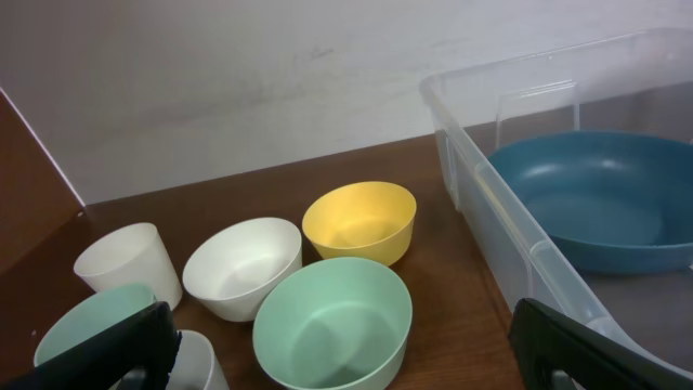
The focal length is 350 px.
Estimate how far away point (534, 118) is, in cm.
43.1
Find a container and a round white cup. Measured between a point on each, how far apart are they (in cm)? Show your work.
Container: at (610, 85), depth ≈ 41.0 cm
Round white cup: at (246, 259), depth ≈ 39.3 cm
Difference in the image plane ≈ 46.9 cm
Depth difference = 41.0 - 39.3 = 1.7 cm
Distance = √(difference in the image plane² + depth difference²) = √(46.9² + 1.7²) = 46.9 cm
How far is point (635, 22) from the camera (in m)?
0.532
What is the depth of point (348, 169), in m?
0.565
